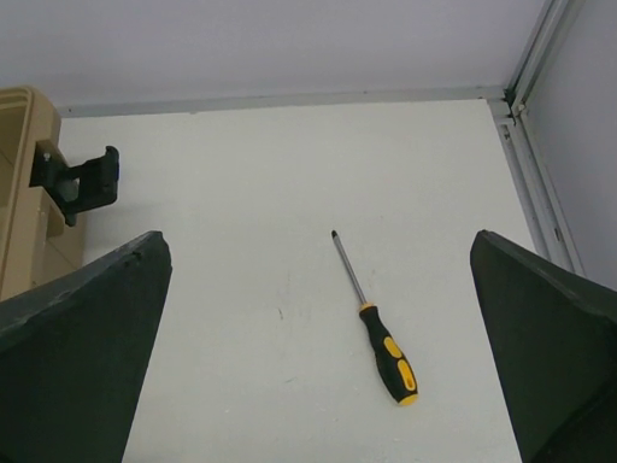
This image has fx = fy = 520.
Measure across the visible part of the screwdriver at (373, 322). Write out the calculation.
Physical span ≈ 20.0 cm
Edges: (333, 230), (409, 403)
Span in pixels = √((409 − 333)² + (403 − 230)²) = 189 px
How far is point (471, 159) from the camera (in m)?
0.661
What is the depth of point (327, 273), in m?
0.570
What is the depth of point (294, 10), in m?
0.618
